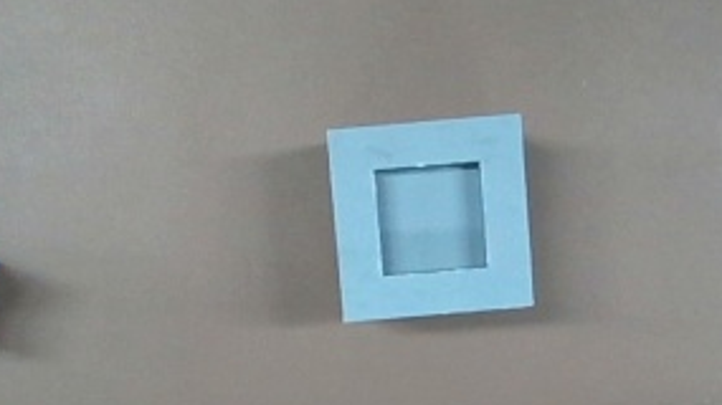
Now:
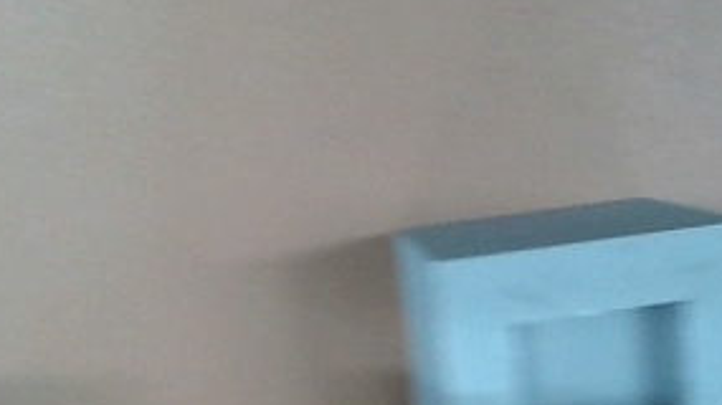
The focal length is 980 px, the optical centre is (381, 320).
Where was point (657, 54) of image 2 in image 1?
[506, 35]
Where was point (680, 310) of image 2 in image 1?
[479, 168]
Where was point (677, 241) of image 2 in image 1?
[475, 125]
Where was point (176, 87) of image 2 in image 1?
[200, 46]
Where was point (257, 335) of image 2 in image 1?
[243, 204]
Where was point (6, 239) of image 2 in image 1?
[92, 135]
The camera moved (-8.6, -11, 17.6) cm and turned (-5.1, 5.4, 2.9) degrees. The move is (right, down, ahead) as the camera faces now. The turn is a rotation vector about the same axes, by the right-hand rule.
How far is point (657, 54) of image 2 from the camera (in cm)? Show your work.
In image 1: (506, 35)
Lens distortion: small
Without the rotation = (506, 35) rotated by (5.1, -5.4, -2.9) degrees = (398, -64)
Shift in x = 398 − 657 = -259 px
Pixels from centre = 398 − 381 = 17 px
Depth = (focal length × move right − pixels from centre × move ahead) ÷ shift = (980 × (-8.6) − 17 × 17.6) ÷ (-259) = (-8428 − 299.2) ÷ (-259) = -8727.2 ÷ (-259) = 33.7 cm
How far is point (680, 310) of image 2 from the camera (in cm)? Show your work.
In image 1: (479, 168)
Lens distortion: small
Without the rotation = (479, 168) rotated by (5.1, -5.4, -2.9) degrees = (377, 76)
Shift in x = 377 − 680 = -303 px
Pixels from centre = 377 − 381 = -4 px
Depth = (focal length × move right − pixels from centre × move ahead) ÷ shift = (980 × (-8.6) − (-4) × 17.6) ÷ (-303) = (-8428 − (-70.4)) ÷ (-303) = -8357.6 ÷ (-303) = 27.6 cm
